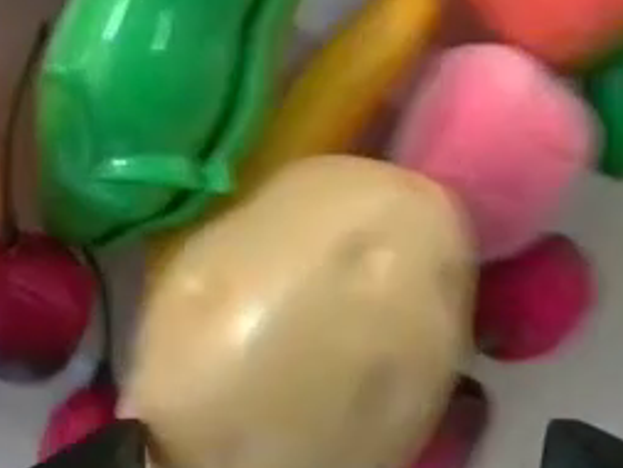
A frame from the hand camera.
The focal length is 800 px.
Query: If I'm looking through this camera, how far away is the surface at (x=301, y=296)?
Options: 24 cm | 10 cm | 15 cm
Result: 10 cm
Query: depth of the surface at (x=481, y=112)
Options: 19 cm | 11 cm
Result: 11 cm
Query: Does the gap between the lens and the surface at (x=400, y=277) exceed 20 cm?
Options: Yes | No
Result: No
